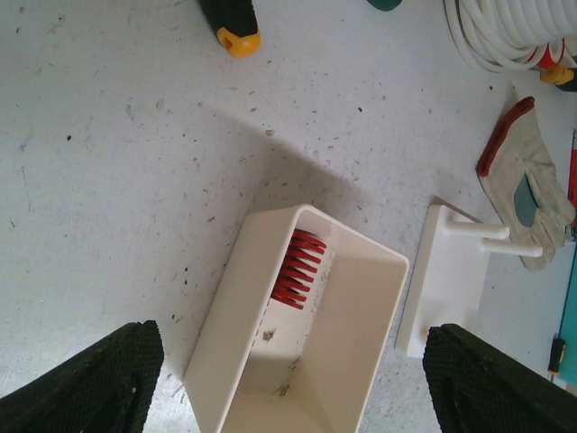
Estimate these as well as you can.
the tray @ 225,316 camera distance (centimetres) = 22
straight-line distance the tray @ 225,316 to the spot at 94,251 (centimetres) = 9
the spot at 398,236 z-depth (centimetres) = 36
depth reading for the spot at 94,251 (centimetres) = 20
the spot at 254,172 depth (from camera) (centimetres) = 26
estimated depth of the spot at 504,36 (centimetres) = 36
